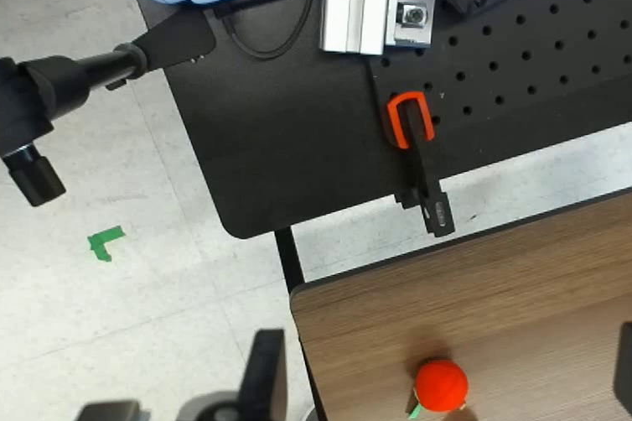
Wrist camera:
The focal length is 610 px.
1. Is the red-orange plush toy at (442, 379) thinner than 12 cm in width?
Yep
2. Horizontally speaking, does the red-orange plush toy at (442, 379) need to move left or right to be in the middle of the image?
Left
